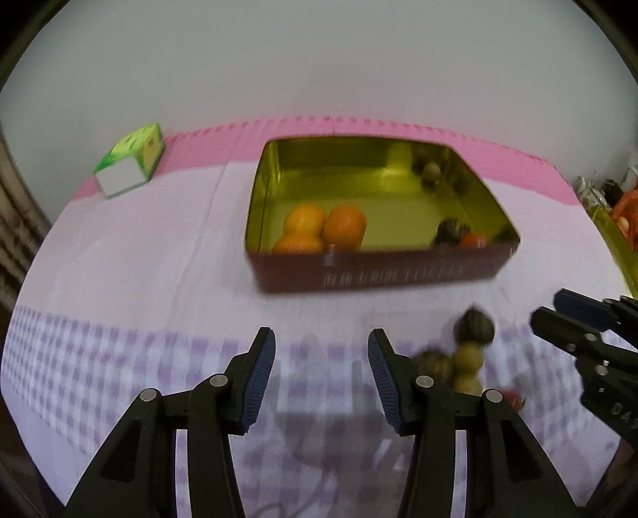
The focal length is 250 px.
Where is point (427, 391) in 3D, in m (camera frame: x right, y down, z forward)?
(0.036, 0.041, 0.070)

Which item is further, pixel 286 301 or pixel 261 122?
pixel 261 122

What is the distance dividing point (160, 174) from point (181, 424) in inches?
15.17

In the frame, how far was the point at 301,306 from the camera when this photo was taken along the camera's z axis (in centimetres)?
18.7

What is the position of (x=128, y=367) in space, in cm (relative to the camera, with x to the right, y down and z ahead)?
(-15.6, 8.0, 14.3)

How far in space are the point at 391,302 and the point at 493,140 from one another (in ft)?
1.62

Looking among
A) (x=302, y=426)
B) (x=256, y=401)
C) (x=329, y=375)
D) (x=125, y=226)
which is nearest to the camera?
(x=256, y=401)

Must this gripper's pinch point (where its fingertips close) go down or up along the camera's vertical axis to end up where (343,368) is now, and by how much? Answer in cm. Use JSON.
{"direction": "down", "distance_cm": 3.4}

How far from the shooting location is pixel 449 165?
0.27 metres

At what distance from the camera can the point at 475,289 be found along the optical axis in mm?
195

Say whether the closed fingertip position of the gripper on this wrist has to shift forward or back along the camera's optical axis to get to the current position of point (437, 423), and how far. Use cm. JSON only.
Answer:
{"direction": "back", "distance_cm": 7.5}

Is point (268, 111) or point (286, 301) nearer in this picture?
point (286, 301)

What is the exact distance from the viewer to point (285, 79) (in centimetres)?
33.3

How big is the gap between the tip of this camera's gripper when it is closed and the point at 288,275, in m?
0.06

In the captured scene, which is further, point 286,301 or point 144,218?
point 144,218

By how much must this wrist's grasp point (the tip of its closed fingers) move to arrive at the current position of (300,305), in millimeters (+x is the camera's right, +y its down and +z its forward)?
(-15, -7, 57)

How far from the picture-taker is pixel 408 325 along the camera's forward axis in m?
0.18

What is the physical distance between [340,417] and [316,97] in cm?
46.6

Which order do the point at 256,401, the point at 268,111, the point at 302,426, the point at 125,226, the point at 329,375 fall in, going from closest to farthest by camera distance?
1. the point at 256,401
2. the point at 302,426
3. the point at 329,375
4. the point at 125,226
5. the point at 268,111

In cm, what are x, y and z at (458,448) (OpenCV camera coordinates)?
(10.0, 12.9, 12.0)

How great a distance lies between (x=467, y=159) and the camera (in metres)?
0.34

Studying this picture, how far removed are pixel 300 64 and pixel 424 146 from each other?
0.26 meters

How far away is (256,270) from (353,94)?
0.38m

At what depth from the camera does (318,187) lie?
274 millimetres

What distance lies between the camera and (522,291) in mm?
191

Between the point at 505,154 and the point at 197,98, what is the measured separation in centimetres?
63.6

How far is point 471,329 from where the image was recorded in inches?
5.98
